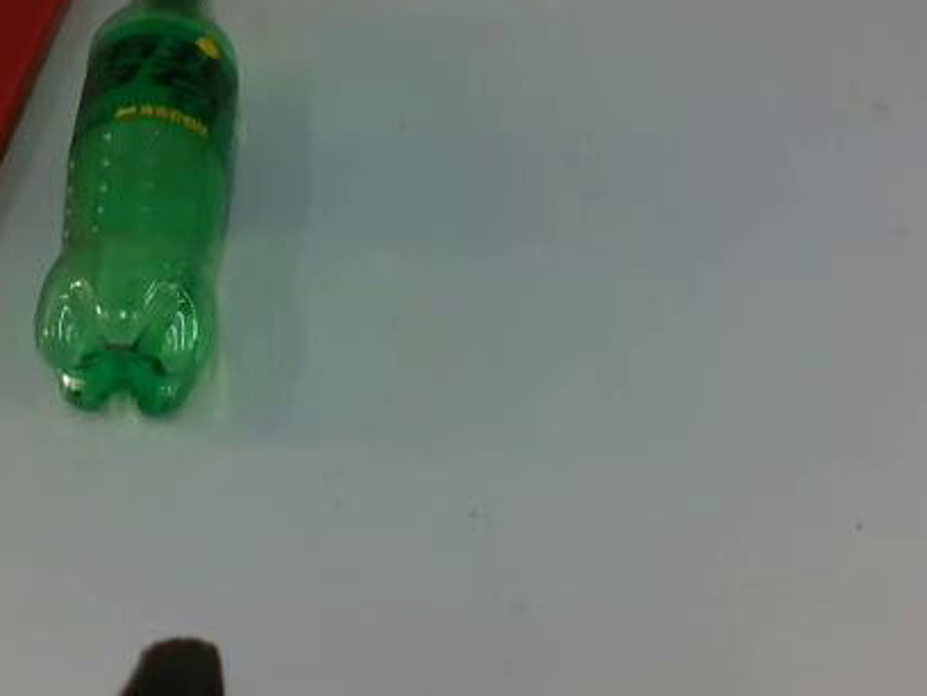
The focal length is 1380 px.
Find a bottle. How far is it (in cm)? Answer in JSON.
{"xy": [128, 301], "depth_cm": 46.2}
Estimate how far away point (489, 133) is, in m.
0.58
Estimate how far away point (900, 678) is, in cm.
42.2
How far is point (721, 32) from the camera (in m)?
0.63
